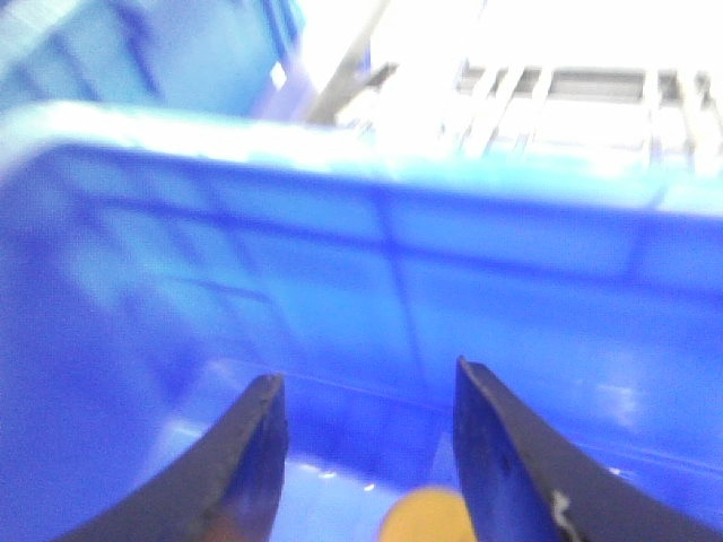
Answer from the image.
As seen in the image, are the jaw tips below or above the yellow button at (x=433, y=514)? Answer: Above
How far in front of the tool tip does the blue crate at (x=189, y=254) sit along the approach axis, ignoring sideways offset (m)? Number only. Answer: 0.138
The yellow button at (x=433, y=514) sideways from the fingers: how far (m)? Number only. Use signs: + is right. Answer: 0.022
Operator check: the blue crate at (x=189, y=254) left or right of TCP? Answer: left
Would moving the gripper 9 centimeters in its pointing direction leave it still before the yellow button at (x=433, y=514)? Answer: No
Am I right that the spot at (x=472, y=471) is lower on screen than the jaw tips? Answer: Yes
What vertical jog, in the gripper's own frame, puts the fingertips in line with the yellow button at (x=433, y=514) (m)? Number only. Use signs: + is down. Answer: 0.076
